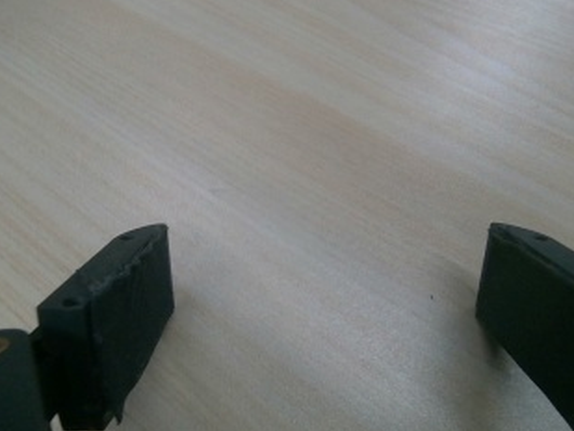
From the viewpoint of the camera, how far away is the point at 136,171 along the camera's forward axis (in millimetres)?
128

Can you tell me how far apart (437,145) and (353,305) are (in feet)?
0.197

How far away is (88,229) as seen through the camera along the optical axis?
120 mm

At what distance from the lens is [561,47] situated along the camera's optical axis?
0.496 feet

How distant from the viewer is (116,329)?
67 millimetres

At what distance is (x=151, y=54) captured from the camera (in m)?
0.152

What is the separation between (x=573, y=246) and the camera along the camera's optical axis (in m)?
0.115

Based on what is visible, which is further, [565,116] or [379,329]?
[565,116]

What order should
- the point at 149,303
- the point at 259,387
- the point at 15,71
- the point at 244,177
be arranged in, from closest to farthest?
1. the point at 149,303
2. the point at 259,387
3. the point at 244,177
4. the point at 15,71

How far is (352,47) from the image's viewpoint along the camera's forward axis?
0.496ft

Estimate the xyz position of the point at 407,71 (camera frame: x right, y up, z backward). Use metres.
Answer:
(0.043, 0.052, -0.145)

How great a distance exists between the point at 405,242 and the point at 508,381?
0.043 meters

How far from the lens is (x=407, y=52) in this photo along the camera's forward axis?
0.490 ft

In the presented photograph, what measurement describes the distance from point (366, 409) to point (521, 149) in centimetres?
9.5

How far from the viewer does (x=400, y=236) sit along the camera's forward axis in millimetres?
116

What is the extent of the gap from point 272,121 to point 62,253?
7.6 cm

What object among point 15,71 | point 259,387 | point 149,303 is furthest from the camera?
point 15,71

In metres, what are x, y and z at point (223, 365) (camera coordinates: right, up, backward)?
(-0.016, -0.038, -0.102)

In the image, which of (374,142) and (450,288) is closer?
(450,288)

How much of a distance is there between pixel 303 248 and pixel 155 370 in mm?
51

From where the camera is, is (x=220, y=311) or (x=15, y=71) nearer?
(x=220, y=311)

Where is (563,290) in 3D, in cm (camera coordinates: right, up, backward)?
(4.6, -1.2, -6.6)
